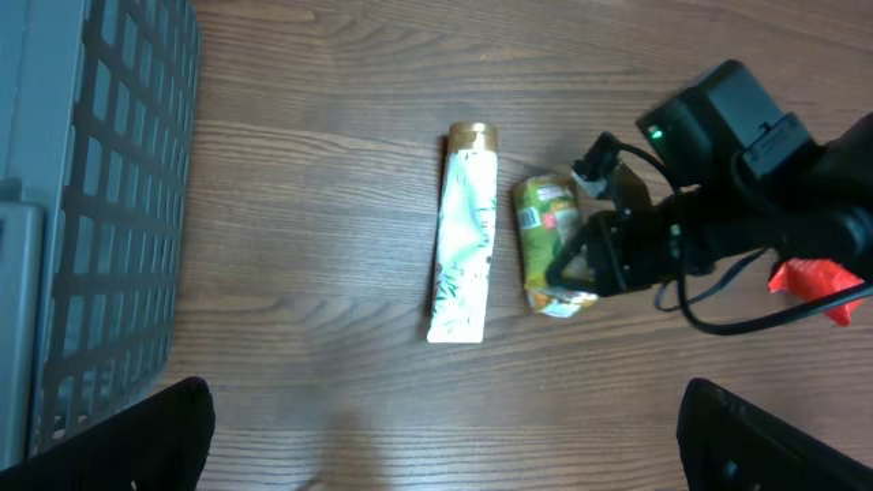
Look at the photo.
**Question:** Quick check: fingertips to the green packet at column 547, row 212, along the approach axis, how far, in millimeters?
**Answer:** I'd say 320 millimeters.

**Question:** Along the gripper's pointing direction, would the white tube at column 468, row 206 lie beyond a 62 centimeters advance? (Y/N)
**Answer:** N.

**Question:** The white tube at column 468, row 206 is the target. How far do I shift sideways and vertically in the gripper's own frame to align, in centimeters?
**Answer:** To line the gripper up with the white tube at column 468, row 206 in its own frame, it should move 2.8 centimeters right and 7.8 centimeters down.

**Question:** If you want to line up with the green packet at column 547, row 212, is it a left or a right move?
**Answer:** I'd say right.

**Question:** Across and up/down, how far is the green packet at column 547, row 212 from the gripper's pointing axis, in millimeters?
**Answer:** It's 103 millimeters right and 82 millimeters down in the gripper's frame.

